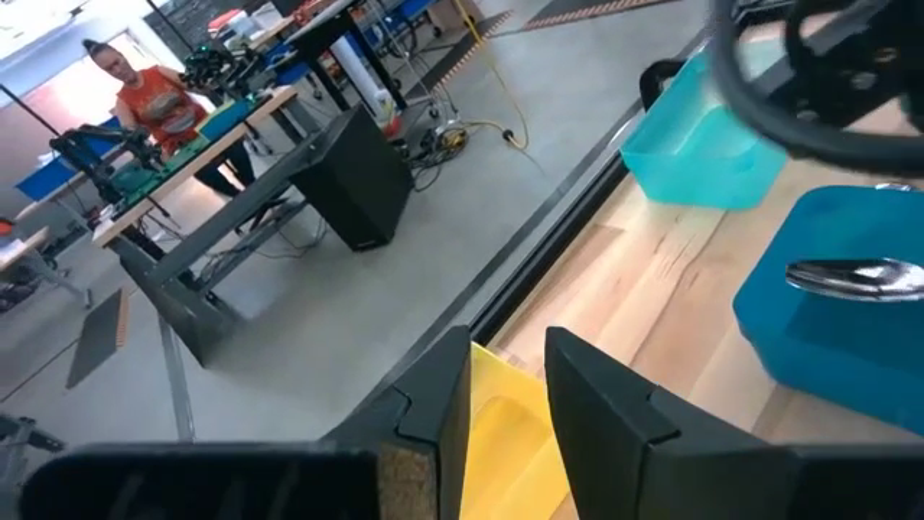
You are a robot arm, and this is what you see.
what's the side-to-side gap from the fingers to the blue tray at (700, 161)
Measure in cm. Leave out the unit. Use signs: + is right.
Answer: 18.9
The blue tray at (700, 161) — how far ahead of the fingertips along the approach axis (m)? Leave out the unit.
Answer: 0.308
